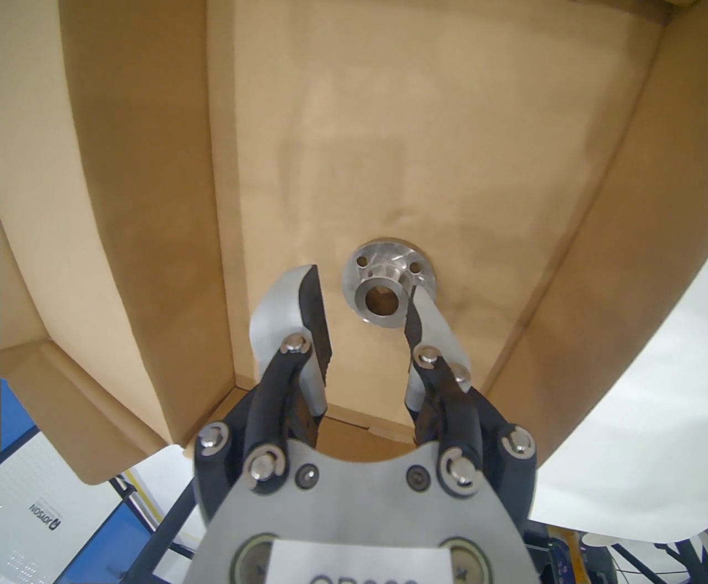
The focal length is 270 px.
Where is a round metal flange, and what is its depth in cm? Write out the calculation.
Location: (379, 276)
Edge pixels: (353, 308), (421, 253)
Size in the image = √((421 - 353)² + (308 - 253)²) = 87 px
Real size ≈ 4.8 cm
Depth = focal length · real size / size in the image = 270 · 4.8 / 87 = 14.9 cm
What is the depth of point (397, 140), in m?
0.124
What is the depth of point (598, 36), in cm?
8.9
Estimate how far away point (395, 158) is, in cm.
12.7
